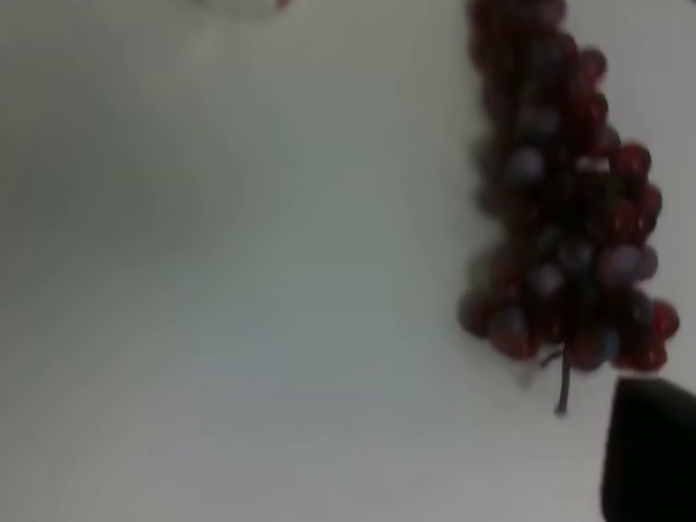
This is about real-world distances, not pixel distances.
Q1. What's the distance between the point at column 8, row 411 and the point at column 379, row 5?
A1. 10.8 inches

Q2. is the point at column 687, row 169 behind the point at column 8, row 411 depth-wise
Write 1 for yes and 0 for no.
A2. 1

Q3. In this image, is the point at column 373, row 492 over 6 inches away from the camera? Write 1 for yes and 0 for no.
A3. 1

